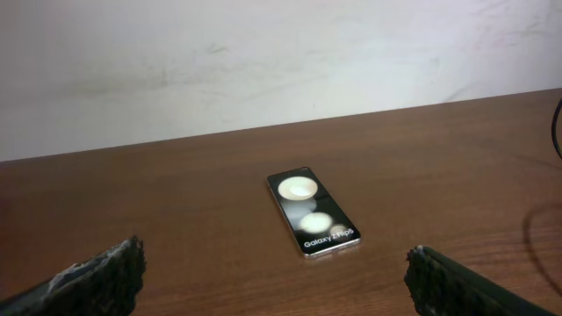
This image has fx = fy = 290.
To reach the phone, the hand has to go right.
The approach depth from the fingertips to the phone is about 189 mm.
